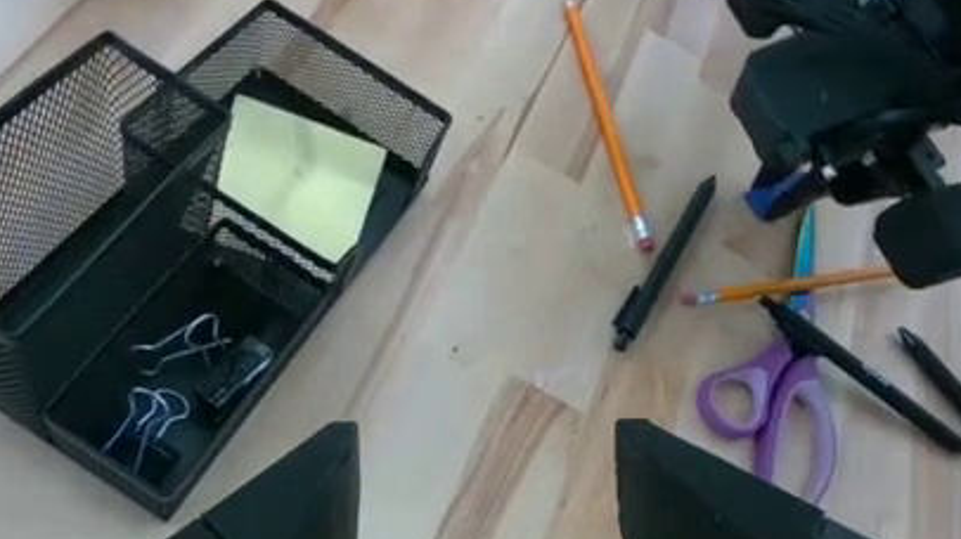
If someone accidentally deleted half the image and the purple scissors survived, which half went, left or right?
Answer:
left
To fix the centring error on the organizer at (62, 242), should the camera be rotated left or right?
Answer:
left
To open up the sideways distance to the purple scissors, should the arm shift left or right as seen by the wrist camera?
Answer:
left
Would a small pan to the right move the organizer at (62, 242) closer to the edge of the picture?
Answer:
yes
